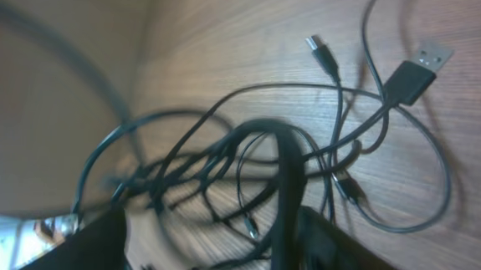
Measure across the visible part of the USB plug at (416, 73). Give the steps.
Physical size ≈ 2.6 cm
Edges: (403, 62), (429, 84)
Size in pixels = √((429 - 403)² + (84 - 62)²) = 34 px
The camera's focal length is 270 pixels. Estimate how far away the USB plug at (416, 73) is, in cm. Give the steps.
Distance from the camera = focal length × physical size / size in pixels = 270 × 2.6 / 34 = 20.6 cm
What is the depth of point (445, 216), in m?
0.183
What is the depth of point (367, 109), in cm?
23.9
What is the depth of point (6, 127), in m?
0.713
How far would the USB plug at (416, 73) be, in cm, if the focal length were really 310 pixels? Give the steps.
Distance from the camera = focal length × physical size / size in pixels = 310 × 2.6 / 34 = 23.7 cm
